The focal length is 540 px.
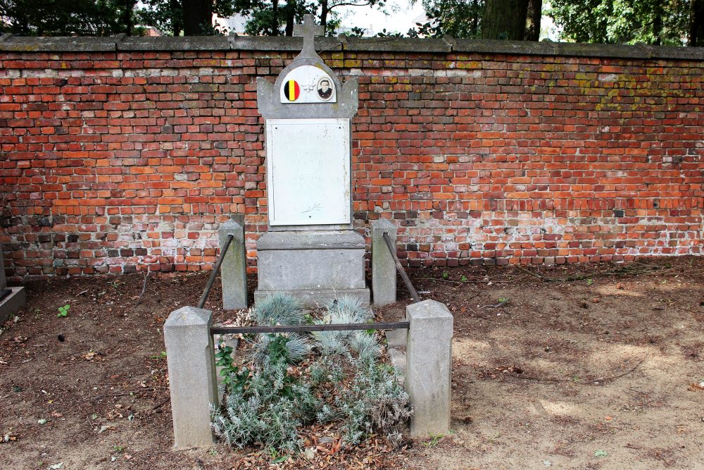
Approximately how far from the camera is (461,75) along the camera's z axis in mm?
6250

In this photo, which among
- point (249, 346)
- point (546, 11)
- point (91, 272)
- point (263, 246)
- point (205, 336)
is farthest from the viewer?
point (546, 11)

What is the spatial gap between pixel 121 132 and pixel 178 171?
747mm

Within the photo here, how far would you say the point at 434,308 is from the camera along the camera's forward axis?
9.96 feet

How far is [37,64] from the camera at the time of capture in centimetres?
582

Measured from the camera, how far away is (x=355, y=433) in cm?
304

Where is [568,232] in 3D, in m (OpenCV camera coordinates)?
(2.71, -0.03, 6.71)

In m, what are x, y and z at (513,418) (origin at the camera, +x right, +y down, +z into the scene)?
(1.01, 1.15, 3.36)

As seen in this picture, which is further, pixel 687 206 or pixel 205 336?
pixel 687 206

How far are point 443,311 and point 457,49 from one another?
4.06 metres

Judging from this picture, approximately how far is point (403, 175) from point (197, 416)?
404cm

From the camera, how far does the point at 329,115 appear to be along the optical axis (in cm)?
502

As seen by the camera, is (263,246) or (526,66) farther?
(526,66)

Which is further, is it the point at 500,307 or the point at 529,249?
the point at 529,249

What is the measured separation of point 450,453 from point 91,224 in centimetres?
497

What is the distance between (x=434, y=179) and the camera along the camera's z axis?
6402mm

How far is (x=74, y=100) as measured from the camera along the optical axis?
5914 millimetres

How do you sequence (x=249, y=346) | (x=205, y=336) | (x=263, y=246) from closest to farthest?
(x=205, y=336)
(x=249, y=346)
(x=263, y=246)

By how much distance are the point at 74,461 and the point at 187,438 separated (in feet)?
2.01

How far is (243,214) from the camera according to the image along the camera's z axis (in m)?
6.14

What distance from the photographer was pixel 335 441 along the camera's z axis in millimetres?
3035

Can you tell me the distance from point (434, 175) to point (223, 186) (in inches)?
98.1

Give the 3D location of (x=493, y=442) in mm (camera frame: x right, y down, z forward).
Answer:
(823, 1201, 3105)
